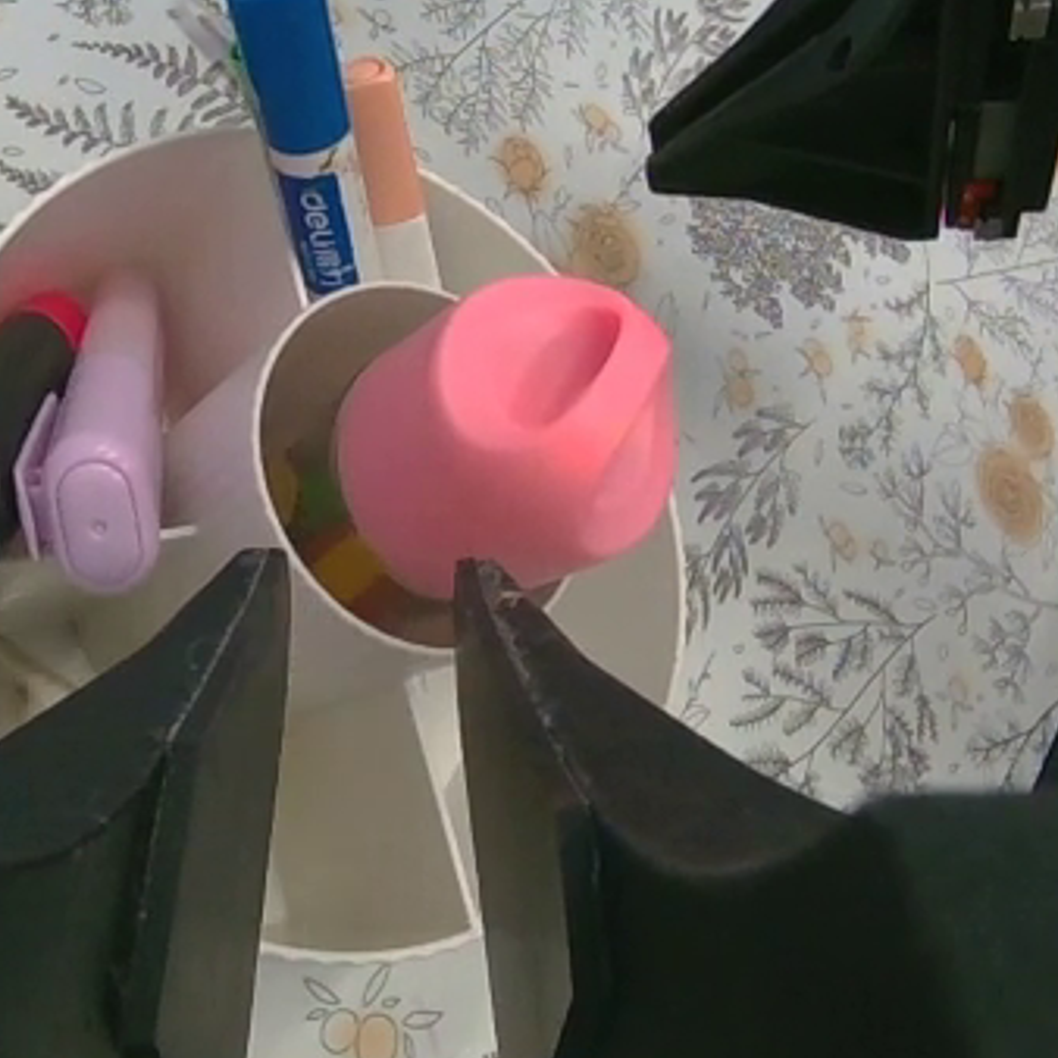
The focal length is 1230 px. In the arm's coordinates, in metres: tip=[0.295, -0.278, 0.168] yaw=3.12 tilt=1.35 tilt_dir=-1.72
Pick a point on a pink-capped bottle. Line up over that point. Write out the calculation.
Pink-capped bottle: at (505, 436)
Where the gripper would land: (36, 767)
Offset right in the image ~ 0.016 m
Offset up in the image ~ 0.019 m
Image right, in the arm's axes = (cos(yaw), sin(yaw)) = (cos(3.12), sin(3.12)) = (-1.000, 0.022)
Image up, in the arm's axes = (-sin(yaw), cos(yaw)) = (-0.022, -1.000)
Move = offset right * image right + offset up * image up = 0.016 * (-1.000, 0.022) + 0.019 * (-0.022, -1.000) = (-0.016, -0.019) m
Goal = tip + move = (0.295, -0.278) + (-0.016, -0.019) = (0.279, -0.297) m
Length of the move = sqrt((-0.016)**2 + (-0.019)**2) = 0.025 m
Already lined up (within 0.02 m)? 0.025 >= 0.02, so no
